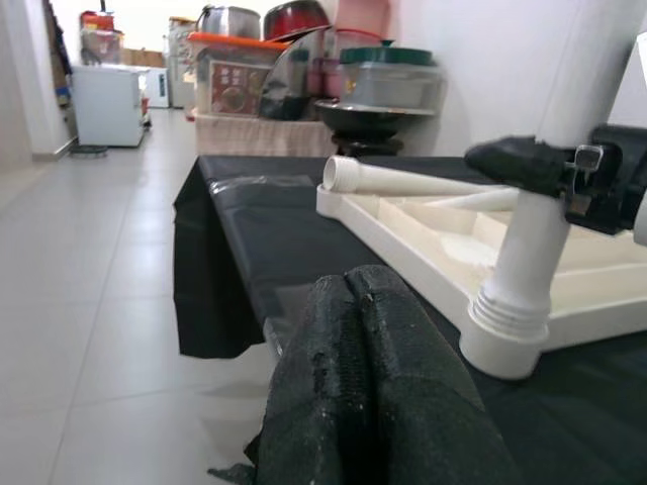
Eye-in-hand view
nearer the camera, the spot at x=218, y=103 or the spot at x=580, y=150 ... the spot at x=580, y=150
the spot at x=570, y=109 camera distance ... 0.24 m
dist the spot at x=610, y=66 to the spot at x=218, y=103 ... 1.43 m
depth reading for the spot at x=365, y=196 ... 0.56 m
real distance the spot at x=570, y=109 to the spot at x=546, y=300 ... 0.12 m
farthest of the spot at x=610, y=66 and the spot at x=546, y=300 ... the spot at x=546, y=300
